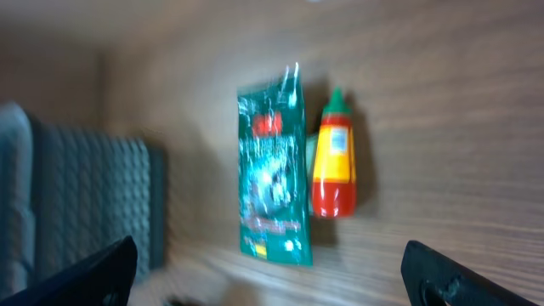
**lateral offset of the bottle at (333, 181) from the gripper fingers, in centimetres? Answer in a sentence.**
The lateral move that lines the hand up with the bottle at (333, 181) is 8.3 cm to the right.

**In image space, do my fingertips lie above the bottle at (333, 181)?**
No.

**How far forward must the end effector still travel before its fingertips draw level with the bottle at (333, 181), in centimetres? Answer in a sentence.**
The fingertips would draw level with the bottle at (333, 181) after a forward move of 24.4 cm.

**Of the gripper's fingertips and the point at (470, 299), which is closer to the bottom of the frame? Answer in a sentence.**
The point at (470, 299) is closer to the bottom edge than the gripper's fingertips.

